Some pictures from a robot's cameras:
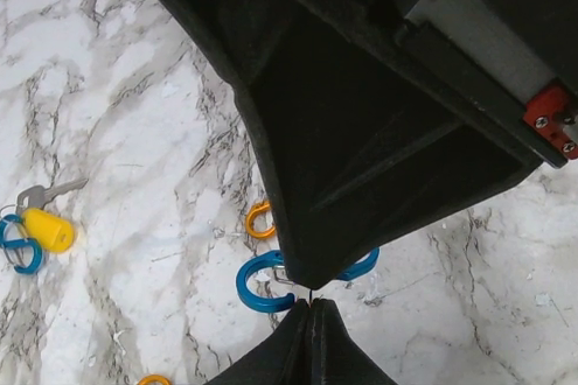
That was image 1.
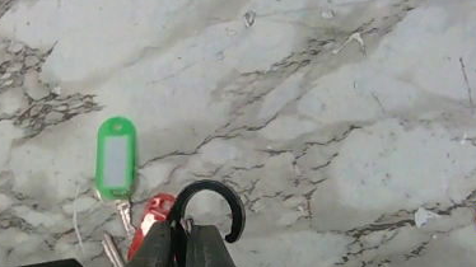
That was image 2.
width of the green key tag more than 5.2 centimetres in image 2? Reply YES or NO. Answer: NO.
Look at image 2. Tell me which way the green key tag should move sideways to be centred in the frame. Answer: right
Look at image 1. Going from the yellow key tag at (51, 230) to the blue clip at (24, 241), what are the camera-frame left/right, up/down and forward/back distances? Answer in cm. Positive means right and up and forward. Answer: (-1.7, -0.8, -0.1)
